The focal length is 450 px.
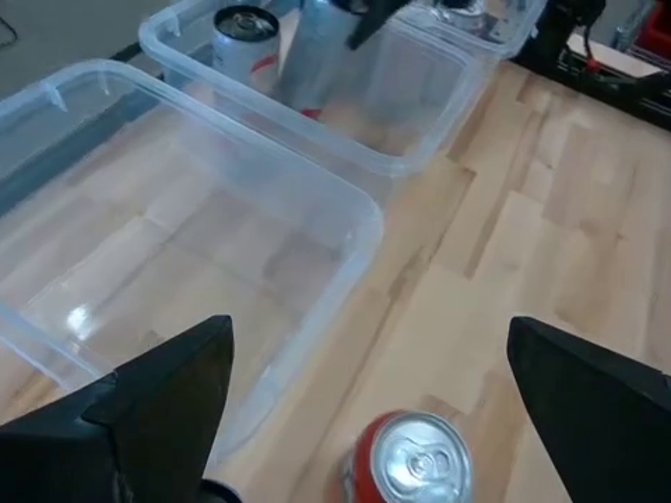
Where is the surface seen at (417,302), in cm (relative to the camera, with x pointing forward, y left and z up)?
(43.1, -7.8, -4.9)

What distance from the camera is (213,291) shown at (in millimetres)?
402

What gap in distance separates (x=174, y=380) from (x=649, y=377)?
0.078 m

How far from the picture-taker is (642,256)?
515 millimetres

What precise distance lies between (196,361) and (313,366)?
30.5cm

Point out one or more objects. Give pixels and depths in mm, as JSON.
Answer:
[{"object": "red can", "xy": [413, 454], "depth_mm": 234}]

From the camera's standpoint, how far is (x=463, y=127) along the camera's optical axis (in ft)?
1.960

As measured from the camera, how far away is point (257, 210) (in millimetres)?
462

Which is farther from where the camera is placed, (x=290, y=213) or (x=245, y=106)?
(x=290, y=213)

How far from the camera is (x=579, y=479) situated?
8.2cm

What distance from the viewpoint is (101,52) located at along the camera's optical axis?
6.461ft

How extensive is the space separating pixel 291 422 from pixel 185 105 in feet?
0.813

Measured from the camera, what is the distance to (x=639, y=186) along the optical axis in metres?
0.588

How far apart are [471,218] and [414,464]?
0.329 metres

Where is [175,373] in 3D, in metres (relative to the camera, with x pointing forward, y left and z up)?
(0.075, 0.027, -0.020)

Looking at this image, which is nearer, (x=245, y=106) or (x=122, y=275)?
(x=245, y=106)

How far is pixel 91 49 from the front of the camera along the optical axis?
6.466 ft

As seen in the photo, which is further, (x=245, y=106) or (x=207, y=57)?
(x=207, y=57)
